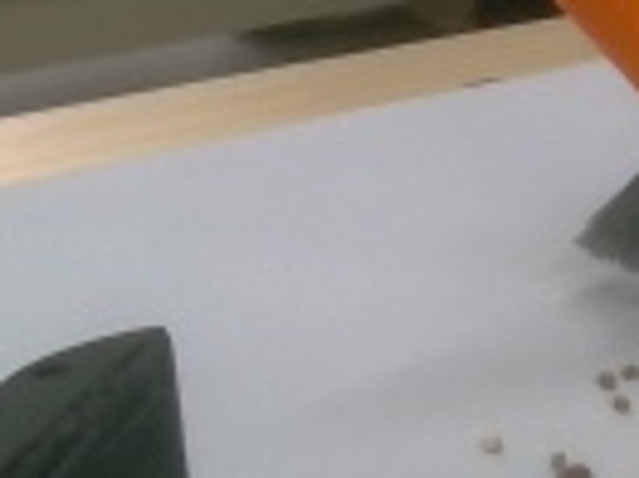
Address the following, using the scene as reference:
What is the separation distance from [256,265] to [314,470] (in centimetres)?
10.2

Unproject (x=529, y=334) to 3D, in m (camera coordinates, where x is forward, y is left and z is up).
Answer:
(0.331, -0.067, -0.030)

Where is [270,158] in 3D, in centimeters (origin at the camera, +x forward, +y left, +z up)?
(43.5, 1.7, 3.1)

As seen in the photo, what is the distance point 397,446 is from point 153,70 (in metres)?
1.419

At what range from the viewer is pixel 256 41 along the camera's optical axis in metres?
1.706

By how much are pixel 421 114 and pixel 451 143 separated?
30 mm

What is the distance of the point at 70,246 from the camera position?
1.245ft

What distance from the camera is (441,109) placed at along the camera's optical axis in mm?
478

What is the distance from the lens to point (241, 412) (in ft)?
0.996

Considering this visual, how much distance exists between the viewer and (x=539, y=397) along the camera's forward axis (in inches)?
11.97

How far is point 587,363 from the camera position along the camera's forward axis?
1.039ft

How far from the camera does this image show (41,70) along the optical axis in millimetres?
1582

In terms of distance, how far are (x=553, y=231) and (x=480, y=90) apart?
0.425 feet

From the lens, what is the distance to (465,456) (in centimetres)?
28.4

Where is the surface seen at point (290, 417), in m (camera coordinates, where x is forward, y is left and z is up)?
(0.301, 0.007, -0.050)

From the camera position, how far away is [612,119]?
47.2cm
